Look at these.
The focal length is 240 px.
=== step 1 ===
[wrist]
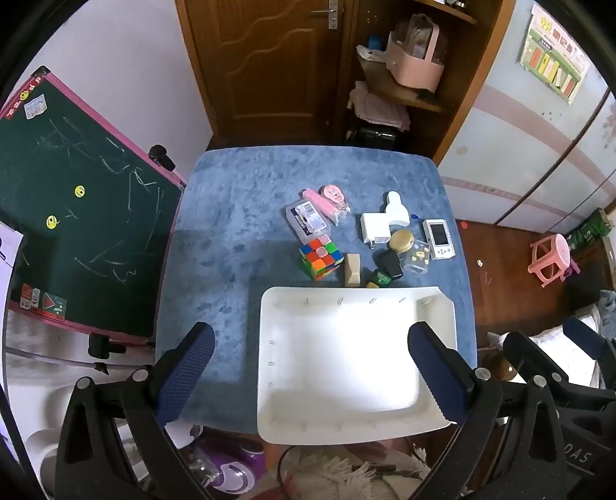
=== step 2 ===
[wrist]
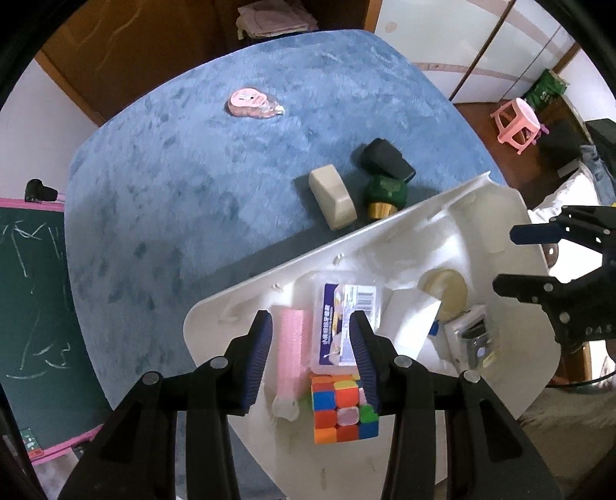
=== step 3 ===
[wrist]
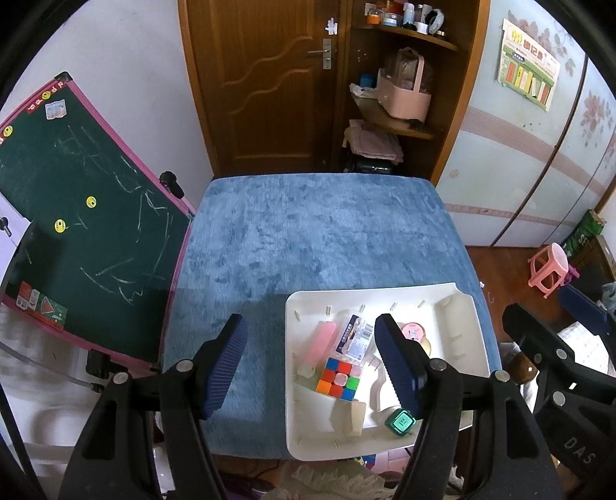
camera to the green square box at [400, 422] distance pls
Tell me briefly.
About 263 millimeters.
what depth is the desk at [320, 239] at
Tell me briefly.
I'd say 498 millimeters.
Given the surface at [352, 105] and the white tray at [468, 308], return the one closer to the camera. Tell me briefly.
That's the white tray at [468, 308].
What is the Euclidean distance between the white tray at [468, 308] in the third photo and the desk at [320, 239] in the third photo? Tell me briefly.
Approximately 325 millimeters.
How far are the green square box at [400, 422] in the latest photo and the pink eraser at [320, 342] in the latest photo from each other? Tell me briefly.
Just about 182 millimeters.
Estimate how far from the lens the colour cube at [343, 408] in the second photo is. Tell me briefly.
Looks like 155 millimeters.
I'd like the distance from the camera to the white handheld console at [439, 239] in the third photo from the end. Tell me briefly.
Its depth is about 447 millimeters.
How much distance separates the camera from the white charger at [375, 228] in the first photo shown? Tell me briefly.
The white charger at [375, 228] in the first photo shown sits about 446 millimeters away.
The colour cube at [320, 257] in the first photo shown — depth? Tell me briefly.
Roughly 396 millimeters.
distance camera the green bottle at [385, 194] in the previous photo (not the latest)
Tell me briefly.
Roughly 203 millimeters from the viewpoint.
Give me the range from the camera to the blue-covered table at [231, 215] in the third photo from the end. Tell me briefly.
Looks like 485 millimeters.
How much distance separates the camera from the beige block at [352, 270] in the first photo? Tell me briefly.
Its depth is about 399 millimeters.
